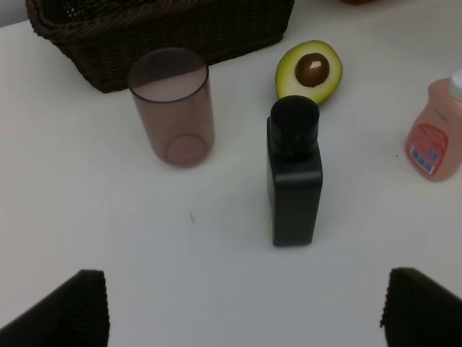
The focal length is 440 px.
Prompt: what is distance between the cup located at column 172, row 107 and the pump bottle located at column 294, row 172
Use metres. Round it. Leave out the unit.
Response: 0.12

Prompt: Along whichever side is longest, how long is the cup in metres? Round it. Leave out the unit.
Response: 0.11

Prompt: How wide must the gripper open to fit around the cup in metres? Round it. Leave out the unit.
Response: 0.06

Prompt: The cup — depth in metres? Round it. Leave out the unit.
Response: 0.35

